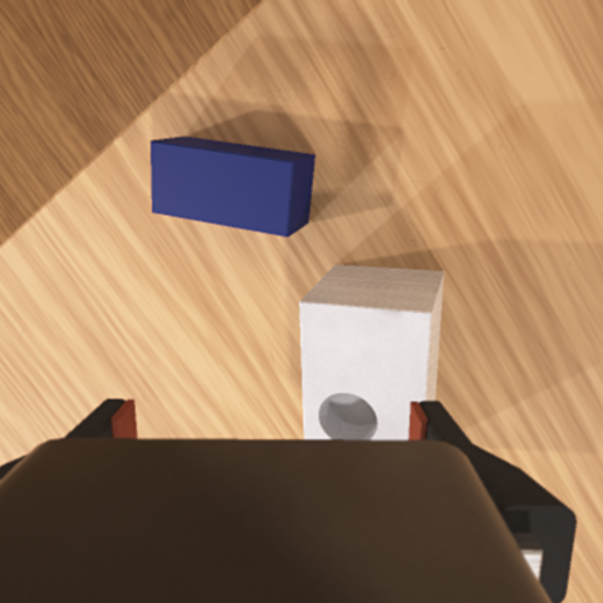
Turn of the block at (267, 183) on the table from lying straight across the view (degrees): 6 deg
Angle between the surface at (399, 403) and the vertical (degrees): 90 deg
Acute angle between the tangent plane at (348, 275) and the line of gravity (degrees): 0 deg
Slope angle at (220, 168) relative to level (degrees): 0 deg
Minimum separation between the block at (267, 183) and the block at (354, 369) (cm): 2.2 cm
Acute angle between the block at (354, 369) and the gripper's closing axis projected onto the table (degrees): 88 deg
